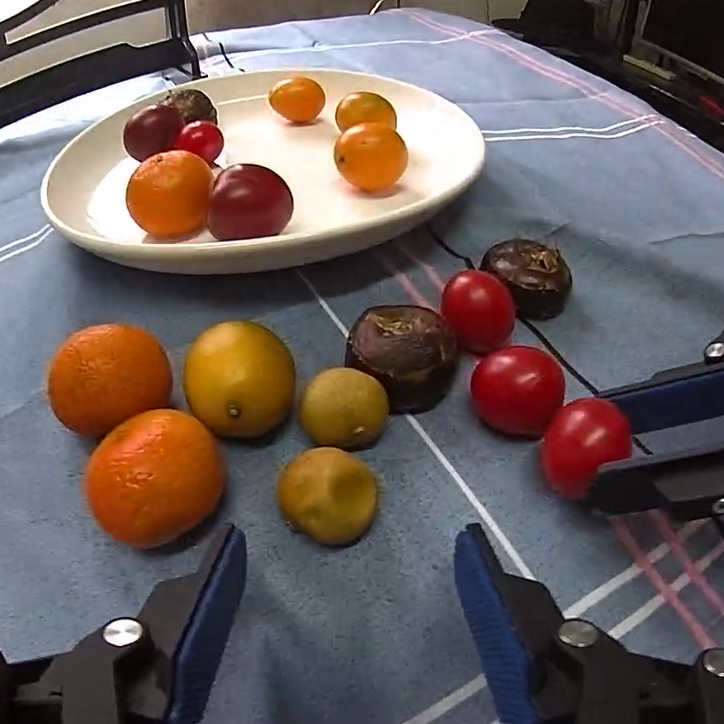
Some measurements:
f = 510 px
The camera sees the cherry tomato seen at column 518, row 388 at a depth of 15 cm.
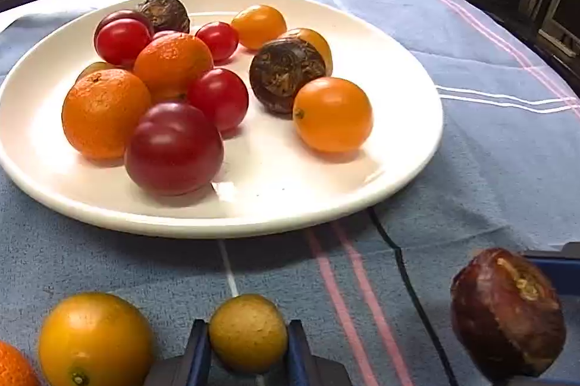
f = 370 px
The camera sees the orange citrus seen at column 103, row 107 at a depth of 14 cm.
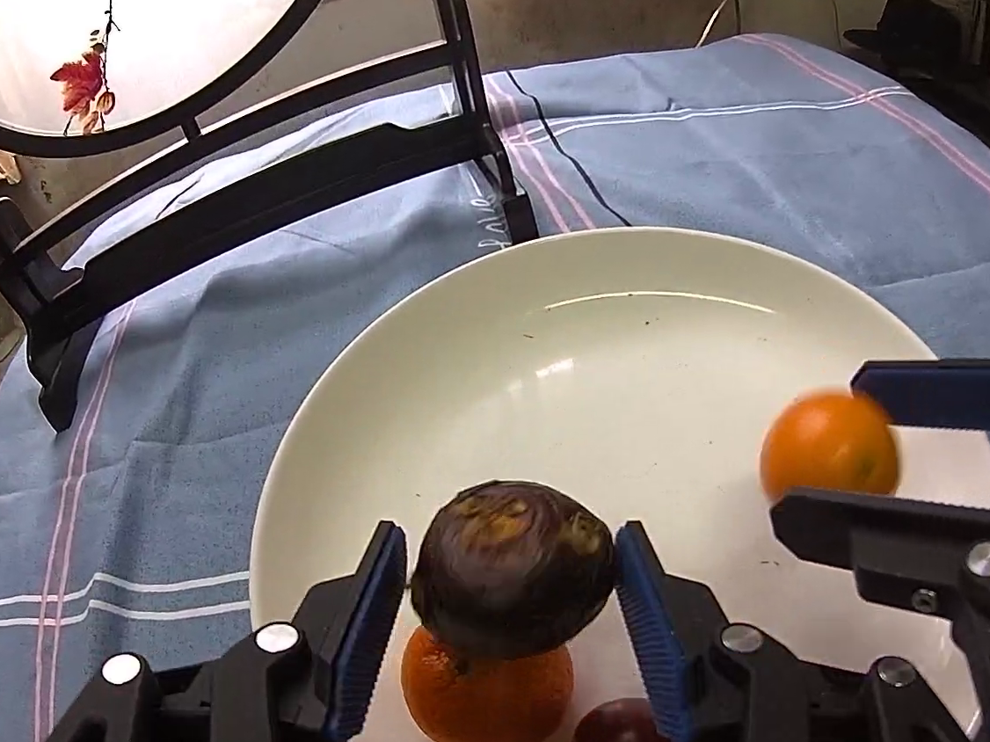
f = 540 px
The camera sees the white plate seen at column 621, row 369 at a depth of 22 cm.
